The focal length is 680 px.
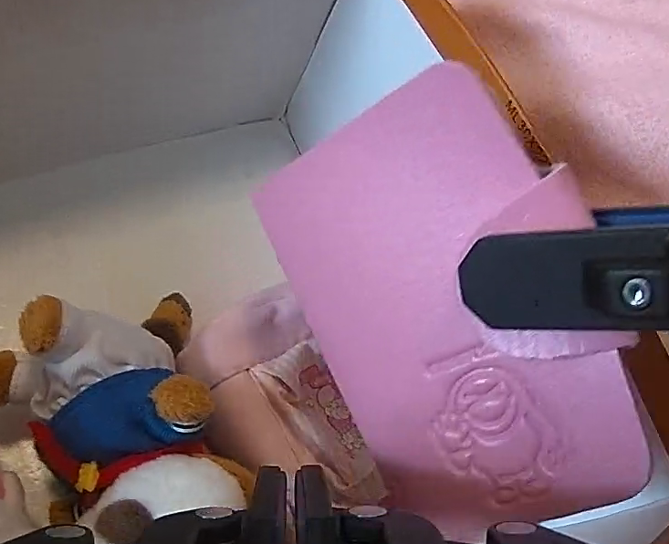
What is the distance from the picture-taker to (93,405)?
17.6 cm

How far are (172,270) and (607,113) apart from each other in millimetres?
180

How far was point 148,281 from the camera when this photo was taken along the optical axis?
0.251 metres

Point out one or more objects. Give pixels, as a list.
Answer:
- notebook (410,305)
- pink pouch (282,387)

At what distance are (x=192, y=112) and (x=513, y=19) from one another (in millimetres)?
141

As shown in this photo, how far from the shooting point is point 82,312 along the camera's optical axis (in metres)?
0.185

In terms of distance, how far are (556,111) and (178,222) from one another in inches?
6.17

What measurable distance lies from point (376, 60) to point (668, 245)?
0.168 m

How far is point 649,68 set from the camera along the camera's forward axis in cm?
25.2

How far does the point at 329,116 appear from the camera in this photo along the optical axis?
280mm

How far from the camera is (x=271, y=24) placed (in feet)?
0.805

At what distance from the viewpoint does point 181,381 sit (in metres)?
0.174

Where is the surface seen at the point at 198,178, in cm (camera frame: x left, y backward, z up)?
(5.7, -28.1, 4.0)

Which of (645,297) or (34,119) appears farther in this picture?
(34,119)

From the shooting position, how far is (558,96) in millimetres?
255

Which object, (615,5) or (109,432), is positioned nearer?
(109,432)

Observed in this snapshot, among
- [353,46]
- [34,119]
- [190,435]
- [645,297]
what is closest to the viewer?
[645,297]

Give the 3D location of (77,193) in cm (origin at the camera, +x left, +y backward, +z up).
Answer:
(10.2, -25.7, 3.2)
